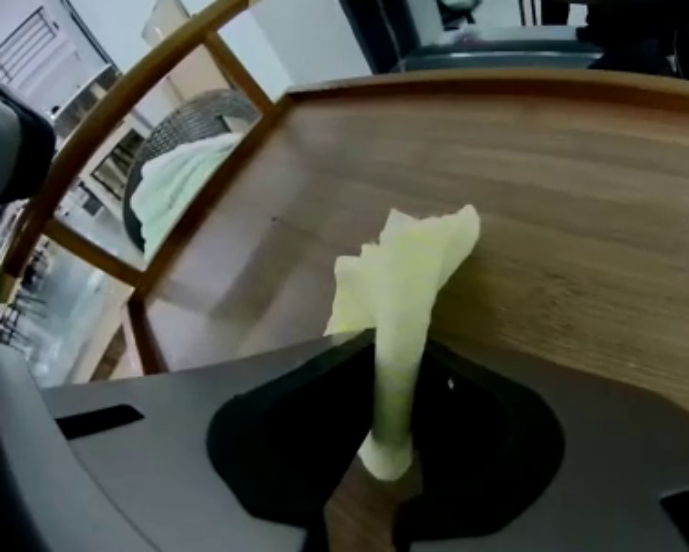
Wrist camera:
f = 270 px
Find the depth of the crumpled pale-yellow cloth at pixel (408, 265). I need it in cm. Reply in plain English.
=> Relative to the camera, the crumpled pale-yellow cloth at pixel (408, 265) sits at a depth of 11.0 centimetres.
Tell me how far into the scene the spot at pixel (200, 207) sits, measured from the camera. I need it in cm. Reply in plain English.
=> The camera is separated from the spot at pixel (200, 207) by 26.2 centimetres.
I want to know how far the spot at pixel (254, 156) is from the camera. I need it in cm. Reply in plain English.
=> The spot at pixel (254, 156) appears at a camera distance of 26.1 centimetres.
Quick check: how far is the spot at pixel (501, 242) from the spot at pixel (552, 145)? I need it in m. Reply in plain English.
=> The spot at pixel (501, 242) and the spot at pixel (552, 145) are 0.062 metres apart.
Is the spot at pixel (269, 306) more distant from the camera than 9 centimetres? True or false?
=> true
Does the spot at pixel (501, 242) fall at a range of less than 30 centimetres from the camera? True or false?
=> true
